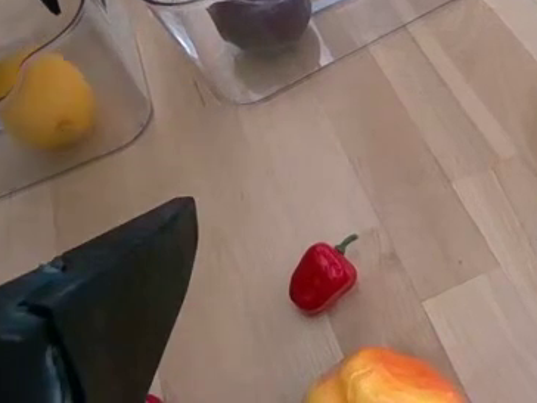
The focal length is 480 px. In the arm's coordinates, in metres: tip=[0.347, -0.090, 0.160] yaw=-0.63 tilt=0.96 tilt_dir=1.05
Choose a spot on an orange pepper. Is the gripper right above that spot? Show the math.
Orange pepper: at (384, 378)
Where the gripper would land: (389, 352)
Gap right in the image ≈ -0.002 m
Gap up in the image ≈ -0.020 m
Image right, in the arm's axes = (cos(yaw), sin(yaw)) = (cos(-0.63), sin(-0.63)) = (0.808, -0.589)
Image up, in the arm's axes = (-sin(yaw), cos(yaw)) = (0.589, 0.808)
Move = gap right × image right + gap up × image up = -0.002 × (0.808, -0.589) + (-0.020) × (0.589, 0.808) = (-0.013, -0.015) m
New position = tip + move = (0.347, -0.090) + (-0.013, -0.015) = (0.334, -0.105) m
Distance to move = √((-0.013)² + (-0.015)²) = 0.01985 m
Lined up (within 0.02 m)? 0.01985 < 0.02, so yes
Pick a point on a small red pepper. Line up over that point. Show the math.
Small red pepper: at (323, 276)
Where the gripper would land: (389, 352)
Gap right in the image ≈ -0.031 m
Gap up in the image ≈ 0.032 m
Image right, in the arm's axes = (cos(yaw), sin(yaw)) = (cos(-0.63), sin(-0.63)) = (0.808, -0.589)
Image up, in the arm's axes = (-sin(yaw), cos(yaw)) = (0.589, 0.808)
Move = gap right × image right + gap up × image up = -0.031 × (0.808, -0.589) + 0.032 × (0.589, 0.808) = (-0.006, 0.044) m
New position = tip + move = (0.347, -0.090) + (-0.006, 0.044) = (0.341, -0.046) m
Distance to move = √((-0.006)² + 0.044²) = 0.044 m
Lined up before moving (within 0.02 m)? 0.044 ≥ 0.02, so no
